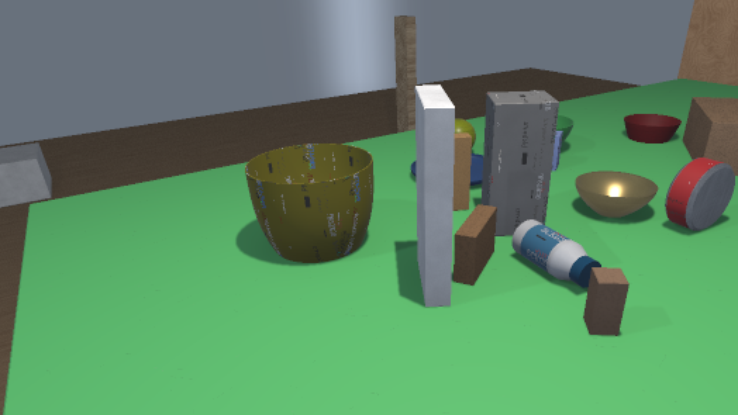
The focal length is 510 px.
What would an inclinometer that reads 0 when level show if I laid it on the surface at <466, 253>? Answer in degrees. 89
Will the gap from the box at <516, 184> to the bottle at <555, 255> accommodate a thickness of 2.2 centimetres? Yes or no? Yes
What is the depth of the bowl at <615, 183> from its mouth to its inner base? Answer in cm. 3.1
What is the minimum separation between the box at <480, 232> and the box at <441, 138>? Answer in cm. 0.9
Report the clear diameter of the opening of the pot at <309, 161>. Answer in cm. 14.4
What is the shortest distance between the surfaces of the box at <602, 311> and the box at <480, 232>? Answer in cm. 11.2
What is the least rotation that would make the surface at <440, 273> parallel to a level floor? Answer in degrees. 90
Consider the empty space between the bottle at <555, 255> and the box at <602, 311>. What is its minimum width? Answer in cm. 3.7
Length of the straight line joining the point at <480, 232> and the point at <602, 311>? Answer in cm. 14.1
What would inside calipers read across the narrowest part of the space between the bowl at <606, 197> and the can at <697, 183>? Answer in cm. 1.7
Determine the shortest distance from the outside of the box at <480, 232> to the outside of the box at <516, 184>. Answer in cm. 3.6
